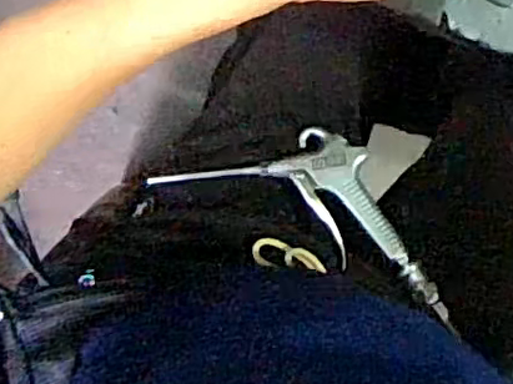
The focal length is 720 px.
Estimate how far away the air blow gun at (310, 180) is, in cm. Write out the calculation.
Opposite edges: (146, 179), (452, 325)
Actual size ≈ 26.5 cm
Size in the image = √((452 - 146)² + (325 - 179)²) = 339 px
Distance from the camera = focal length · actual size / size in the image = 720 · 26.5 / 339 = 56.3 cm
